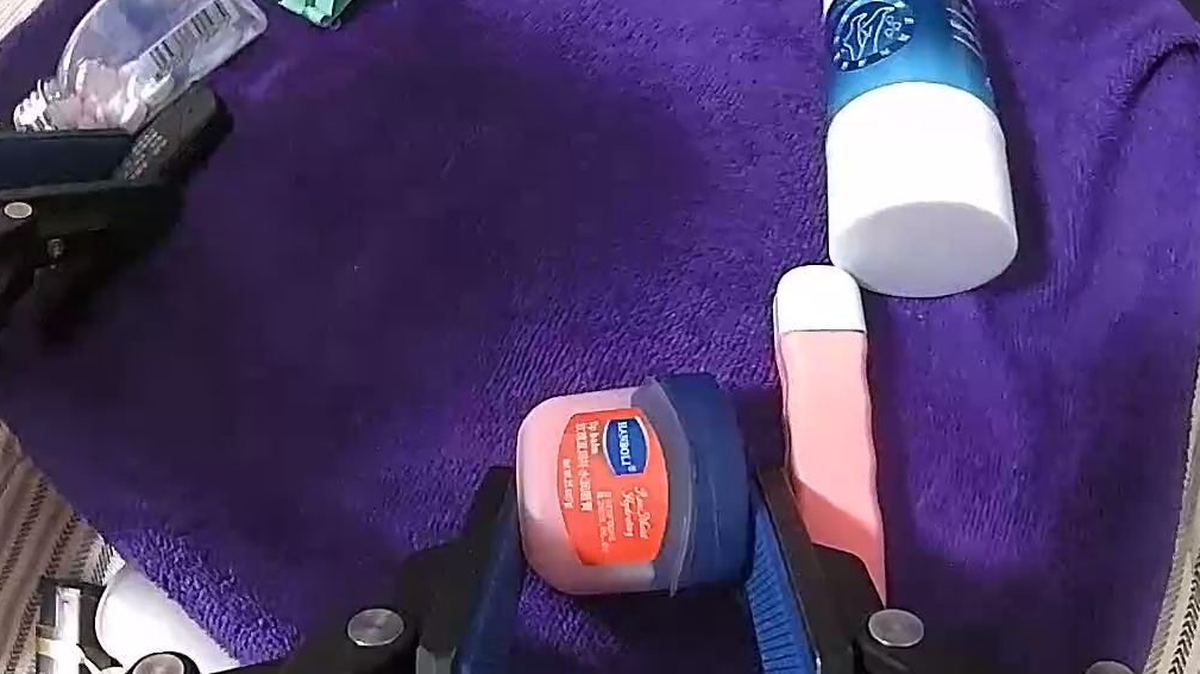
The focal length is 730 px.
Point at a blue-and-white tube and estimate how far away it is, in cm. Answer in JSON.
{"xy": [913, 114], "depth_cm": 12.1}
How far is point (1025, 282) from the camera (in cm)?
13.8
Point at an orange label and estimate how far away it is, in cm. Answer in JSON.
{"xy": [622, 501], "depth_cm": 10.9}
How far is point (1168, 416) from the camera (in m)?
0.098
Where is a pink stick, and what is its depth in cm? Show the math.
Pixel: (830, 411)
Opposite edges: (785, 435), (873, 428)
Size in pixels = √((873 - 785)² + (435 - 428)²) = 88 px
True size ≈ 1.5 cm
Distance = focal length · true size / size in pixels = 730 · 1.5 / 88 = 12.4 cm
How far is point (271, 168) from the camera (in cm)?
16.9
